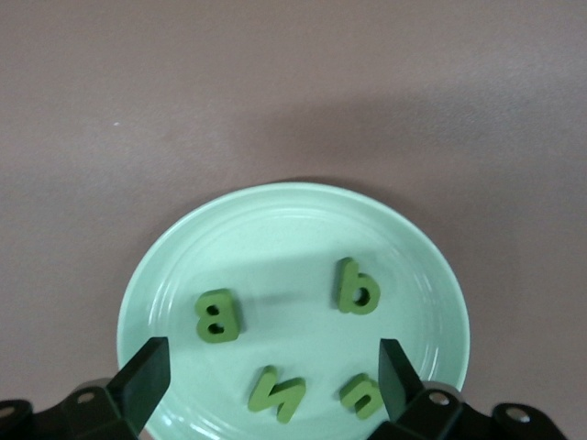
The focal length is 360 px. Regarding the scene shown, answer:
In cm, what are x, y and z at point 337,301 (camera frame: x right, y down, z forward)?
(2.5, 4.7, 21.5)

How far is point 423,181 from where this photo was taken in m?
0.21

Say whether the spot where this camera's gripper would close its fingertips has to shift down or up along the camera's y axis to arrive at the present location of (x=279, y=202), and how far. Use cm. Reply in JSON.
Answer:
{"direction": "up", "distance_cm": 7.4}

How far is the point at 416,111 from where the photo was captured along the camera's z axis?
0.655 feet

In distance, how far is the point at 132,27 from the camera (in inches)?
7.47

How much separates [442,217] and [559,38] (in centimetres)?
11.4

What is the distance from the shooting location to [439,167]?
8.13 inches

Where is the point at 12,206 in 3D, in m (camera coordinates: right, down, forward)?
(-0.169, -0.010, 0.210)

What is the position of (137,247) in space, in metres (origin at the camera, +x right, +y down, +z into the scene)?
(-0.097, 0.014, 0.216)

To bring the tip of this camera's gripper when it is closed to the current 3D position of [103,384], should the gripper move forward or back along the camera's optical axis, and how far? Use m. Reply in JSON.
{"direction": "back", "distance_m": 0.051}

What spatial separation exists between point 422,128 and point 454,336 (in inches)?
4.75

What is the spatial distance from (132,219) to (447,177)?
18.8 centimetres

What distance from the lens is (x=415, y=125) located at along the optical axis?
201 millimetres

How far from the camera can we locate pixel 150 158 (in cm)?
20.5

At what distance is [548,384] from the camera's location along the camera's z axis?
9.41 inches

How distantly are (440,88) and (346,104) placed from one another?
53 millimetres

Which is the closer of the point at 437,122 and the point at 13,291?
the point at 437,122

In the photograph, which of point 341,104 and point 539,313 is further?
point 539,313

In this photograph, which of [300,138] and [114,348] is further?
[114,348]

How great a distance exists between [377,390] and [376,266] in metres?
0.08

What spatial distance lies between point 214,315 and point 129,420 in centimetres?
9.7

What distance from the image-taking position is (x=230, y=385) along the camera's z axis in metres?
0.23

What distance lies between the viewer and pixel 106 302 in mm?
224

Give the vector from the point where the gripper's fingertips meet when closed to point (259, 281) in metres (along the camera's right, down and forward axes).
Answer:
(-0.012, -0.027, 0.053)

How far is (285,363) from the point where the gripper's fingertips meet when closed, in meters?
0.07
